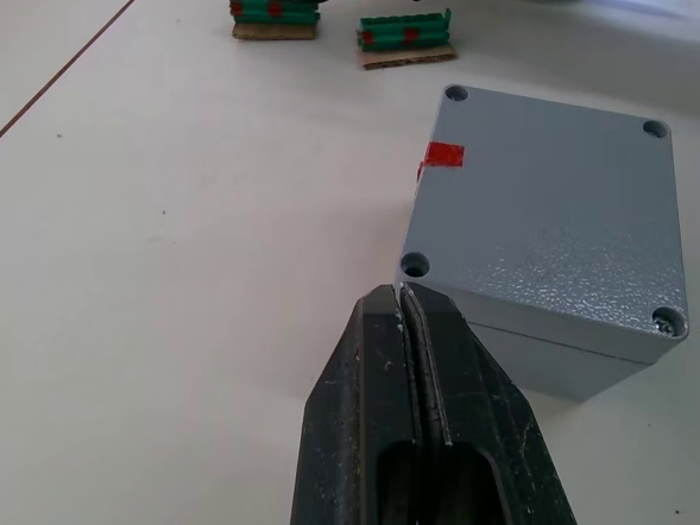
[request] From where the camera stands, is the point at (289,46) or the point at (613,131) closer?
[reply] The point at (613,131).
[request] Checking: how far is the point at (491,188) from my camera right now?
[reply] Roughly 0.128 m.
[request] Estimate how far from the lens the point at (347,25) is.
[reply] Roughly 0.261 m.
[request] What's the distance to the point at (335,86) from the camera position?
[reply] Roughly 0.235 m.
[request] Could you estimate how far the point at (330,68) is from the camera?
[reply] Roughly 0.243 m.
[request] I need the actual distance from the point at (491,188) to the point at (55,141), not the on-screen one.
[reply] Roughly 0.203 m.
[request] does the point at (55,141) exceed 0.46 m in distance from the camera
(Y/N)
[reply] N.
